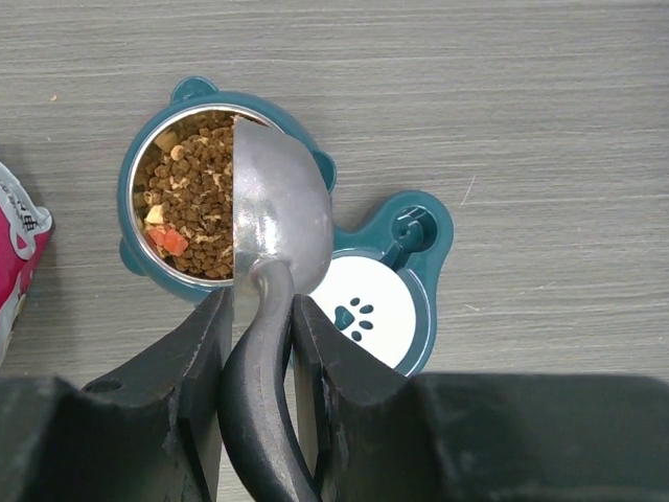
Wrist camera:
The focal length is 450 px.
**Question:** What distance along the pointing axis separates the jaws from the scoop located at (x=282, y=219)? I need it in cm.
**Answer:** 3.3

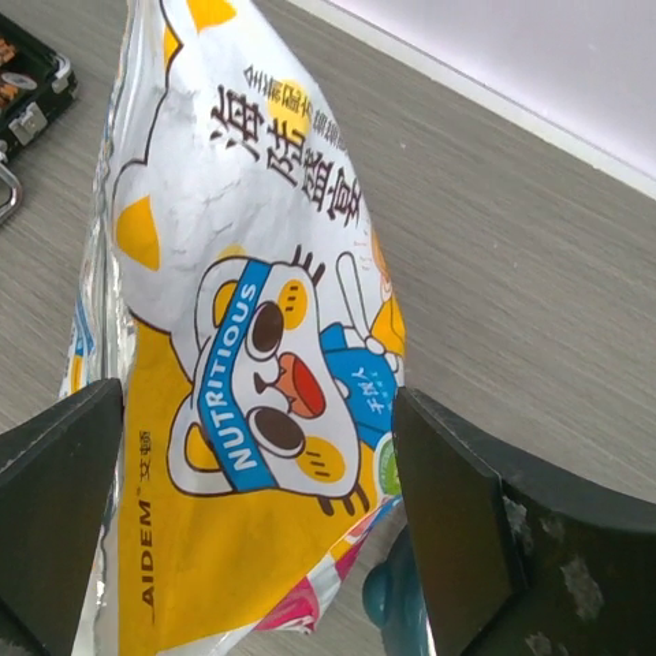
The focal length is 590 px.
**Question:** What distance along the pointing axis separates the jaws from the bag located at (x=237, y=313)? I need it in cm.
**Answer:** 7.3

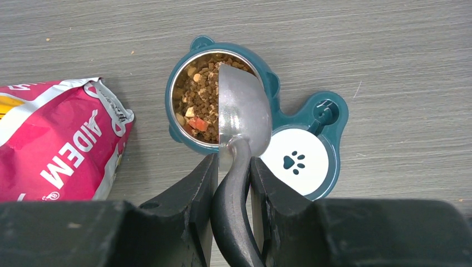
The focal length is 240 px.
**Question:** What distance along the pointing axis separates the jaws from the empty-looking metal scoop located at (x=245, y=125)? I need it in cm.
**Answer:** 2.8

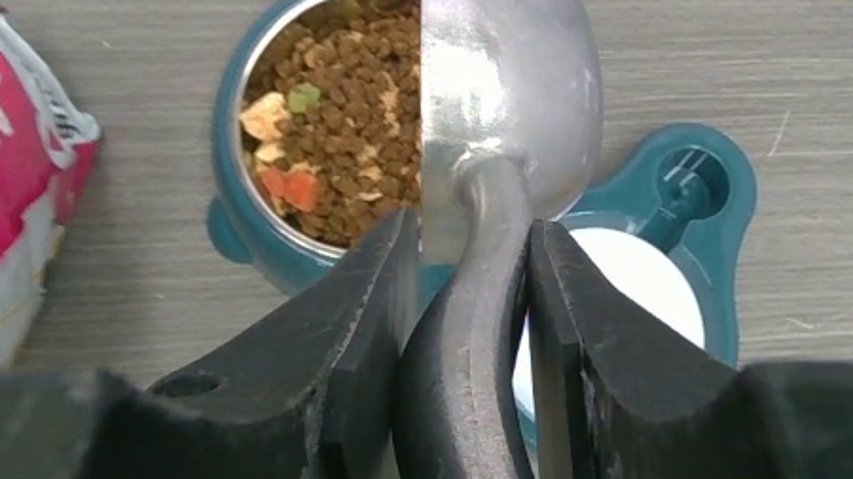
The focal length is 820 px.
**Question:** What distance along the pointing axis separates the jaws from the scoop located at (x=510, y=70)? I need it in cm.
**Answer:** 3.4

